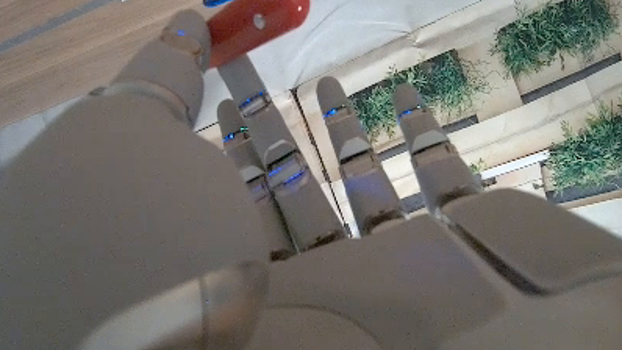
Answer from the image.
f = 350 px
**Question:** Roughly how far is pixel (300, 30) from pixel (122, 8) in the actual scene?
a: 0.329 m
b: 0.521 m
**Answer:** a: 0.329 m

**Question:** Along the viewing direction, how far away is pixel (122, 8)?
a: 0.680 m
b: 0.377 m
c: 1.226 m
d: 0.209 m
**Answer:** b: 0.377 m

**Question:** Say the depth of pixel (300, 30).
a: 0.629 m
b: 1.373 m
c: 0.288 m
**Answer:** a: 0.629 m

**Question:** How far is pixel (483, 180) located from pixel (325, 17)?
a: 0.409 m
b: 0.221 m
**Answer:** a: 0.409 m

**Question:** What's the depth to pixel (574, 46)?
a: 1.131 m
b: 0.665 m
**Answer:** b: 0.665 m

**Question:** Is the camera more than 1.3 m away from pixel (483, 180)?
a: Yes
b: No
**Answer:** b: No

